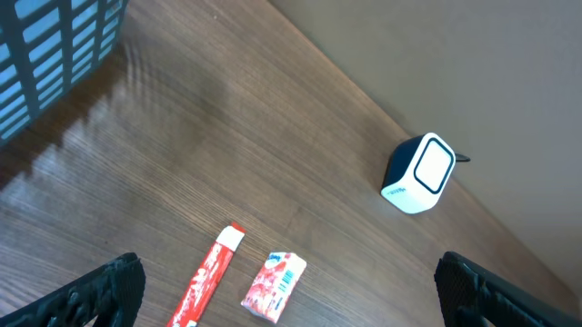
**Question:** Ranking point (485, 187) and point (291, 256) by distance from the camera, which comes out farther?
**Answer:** point (485, 187)

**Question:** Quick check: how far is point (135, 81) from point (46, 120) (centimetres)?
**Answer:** about 9.9 centimeters

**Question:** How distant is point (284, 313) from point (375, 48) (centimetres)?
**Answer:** about 43.6 centimeters

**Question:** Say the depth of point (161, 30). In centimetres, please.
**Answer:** about 38.7 centimeters

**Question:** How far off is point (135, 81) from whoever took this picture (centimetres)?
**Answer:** about 35.2 centimeters

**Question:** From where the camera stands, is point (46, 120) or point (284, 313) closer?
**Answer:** point (46, 120)

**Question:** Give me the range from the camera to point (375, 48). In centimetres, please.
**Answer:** about 50.2 centimeters

